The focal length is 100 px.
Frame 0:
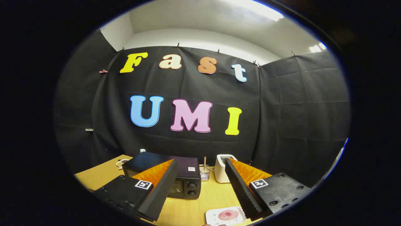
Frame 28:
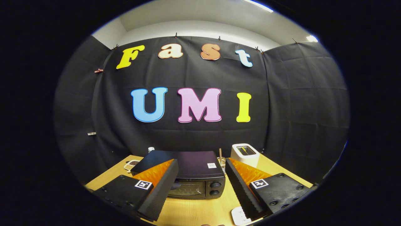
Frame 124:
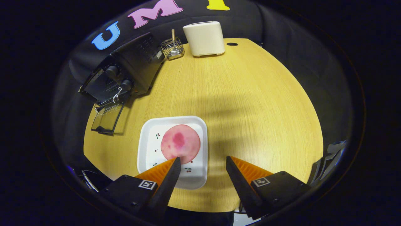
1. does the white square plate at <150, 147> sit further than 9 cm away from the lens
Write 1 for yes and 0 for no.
1
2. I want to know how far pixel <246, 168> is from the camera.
approx. 10.1 cm
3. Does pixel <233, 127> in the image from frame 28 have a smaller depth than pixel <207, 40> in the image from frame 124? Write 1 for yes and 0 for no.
0
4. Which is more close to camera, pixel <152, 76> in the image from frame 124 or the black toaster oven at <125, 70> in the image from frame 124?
the black toaster oven at <125, 70> in the image from frame 124
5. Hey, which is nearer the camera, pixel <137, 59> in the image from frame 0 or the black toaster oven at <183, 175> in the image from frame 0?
the black toaster oven at <183, 175> in the image from frame 0
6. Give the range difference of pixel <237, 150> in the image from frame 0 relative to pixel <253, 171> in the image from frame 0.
approx. 90.8 cm
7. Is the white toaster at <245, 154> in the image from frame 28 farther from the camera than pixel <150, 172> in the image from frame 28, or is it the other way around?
the white toaster at <245, 154> in the image from frame 28
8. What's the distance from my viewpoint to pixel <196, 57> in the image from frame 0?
approx. 97.9 cm
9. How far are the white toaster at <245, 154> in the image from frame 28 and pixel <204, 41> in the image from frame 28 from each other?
approx. 125.2 cm
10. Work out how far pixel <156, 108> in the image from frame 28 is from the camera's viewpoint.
approx. 78.5 cm
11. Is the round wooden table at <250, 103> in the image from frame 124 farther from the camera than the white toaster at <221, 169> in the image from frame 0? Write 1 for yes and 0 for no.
0
